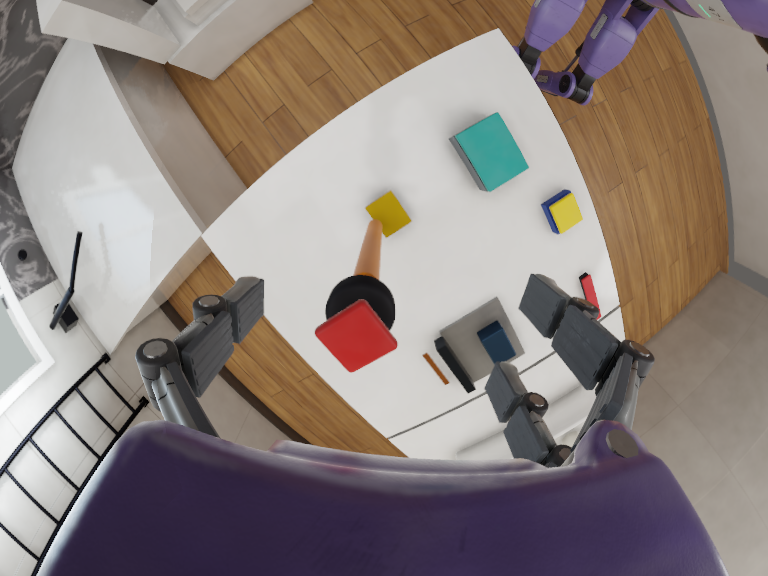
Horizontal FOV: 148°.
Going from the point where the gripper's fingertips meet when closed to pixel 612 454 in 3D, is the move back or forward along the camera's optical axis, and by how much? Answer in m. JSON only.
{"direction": "back", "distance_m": 0.113}

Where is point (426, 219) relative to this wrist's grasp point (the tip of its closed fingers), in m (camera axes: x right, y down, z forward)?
(0.068, -0.129, 0.336)

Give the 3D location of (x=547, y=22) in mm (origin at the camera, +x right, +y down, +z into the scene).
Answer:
(413, -671, 456)

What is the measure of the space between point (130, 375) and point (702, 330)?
3.54 m

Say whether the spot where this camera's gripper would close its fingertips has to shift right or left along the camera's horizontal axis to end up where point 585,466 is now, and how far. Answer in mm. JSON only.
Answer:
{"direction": "right", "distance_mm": 27}

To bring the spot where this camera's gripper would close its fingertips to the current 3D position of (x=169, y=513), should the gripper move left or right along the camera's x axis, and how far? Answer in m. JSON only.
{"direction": "left", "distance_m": 0.023}

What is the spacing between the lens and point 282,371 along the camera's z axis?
165.5 cm

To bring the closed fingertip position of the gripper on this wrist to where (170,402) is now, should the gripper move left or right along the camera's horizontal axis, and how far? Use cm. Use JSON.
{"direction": "left", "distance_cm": 6.1}

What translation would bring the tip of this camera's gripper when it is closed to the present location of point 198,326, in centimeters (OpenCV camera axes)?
(-6.8, -0.2, -5.6)

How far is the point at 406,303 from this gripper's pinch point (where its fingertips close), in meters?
0.40

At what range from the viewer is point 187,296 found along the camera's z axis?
146.9cm

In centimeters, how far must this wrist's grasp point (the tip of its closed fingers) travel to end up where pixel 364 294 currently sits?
3.4

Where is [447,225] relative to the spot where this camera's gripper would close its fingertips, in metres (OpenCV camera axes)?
(0.104, -0.120, 0.340)

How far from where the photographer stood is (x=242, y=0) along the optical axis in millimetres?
638

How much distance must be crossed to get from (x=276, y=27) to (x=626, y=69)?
183.4 centimetres

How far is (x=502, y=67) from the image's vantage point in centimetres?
37.5

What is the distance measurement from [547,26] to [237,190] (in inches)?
50.68

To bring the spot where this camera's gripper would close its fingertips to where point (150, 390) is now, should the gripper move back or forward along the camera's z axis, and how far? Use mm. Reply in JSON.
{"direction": "back", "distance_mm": 76}

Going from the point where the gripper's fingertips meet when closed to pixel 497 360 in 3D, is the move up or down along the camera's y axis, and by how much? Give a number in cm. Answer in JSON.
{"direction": "down", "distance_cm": 12.7}

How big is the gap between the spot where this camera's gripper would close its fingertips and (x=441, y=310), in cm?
41.6
